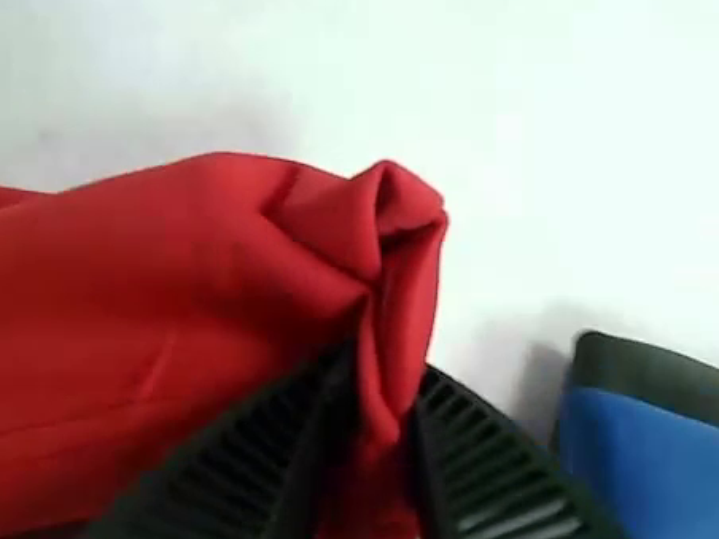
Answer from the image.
distance camera to the spot at pixel (151, 321):
0.143 m
the spot at pixel (83, 473) or the spot at pixel (506, 75) in front:
the spot at pixel (83, 473)
the red shirt at (126, 317) z-depth:
0.141 m
measured depth of the spot at pixel (396, 11):
0.188 m
the spot at pixel (401, 161) depth (from camera):
0.178 m
sensor-to-spot at pixel (415, 237) distance:
0.134 m
the spot at pixel (89, 40) z-depth:
0.169 m
dist the red shirt at (126, 317) to the spot at pixel (89, 40):
0.070 m
